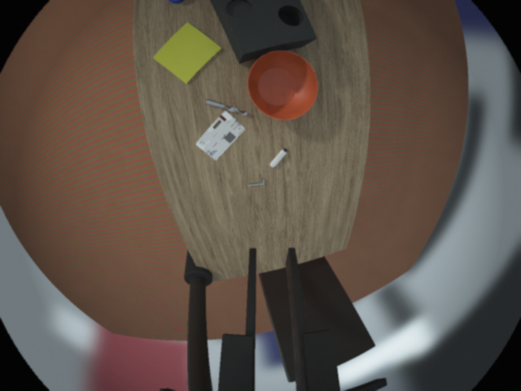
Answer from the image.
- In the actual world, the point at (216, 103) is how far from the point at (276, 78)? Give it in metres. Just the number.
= 0.121
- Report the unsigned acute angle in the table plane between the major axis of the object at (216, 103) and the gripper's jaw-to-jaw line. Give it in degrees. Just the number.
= 21
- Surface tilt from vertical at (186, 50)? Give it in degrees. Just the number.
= 90
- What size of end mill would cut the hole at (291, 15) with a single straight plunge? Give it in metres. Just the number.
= 0.044
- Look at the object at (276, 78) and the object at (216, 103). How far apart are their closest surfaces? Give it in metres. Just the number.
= 0.027
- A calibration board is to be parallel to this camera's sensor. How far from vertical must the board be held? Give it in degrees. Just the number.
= 59
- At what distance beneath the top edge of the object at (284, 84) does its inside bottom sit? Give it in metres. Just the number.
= 0.041
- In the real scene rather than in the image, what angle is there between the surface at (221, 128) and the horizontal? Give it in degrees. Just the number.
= 0
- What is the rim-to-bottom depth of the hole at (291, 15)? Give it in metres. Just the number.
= 0.040
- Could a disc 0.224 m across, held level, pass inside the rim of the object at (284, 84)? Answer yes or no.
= No.
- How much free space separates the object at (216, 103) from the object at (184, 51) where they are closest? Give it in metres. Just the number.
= 0.050
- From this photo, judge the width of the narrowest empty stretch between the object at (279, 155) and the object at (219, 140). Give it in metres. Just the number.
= 0.084
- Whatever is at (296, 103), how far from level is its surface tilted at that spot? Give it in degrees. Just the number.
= 49
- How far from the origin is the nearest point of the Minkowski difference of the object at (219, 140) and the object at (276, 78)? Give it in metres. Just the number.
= 0.052
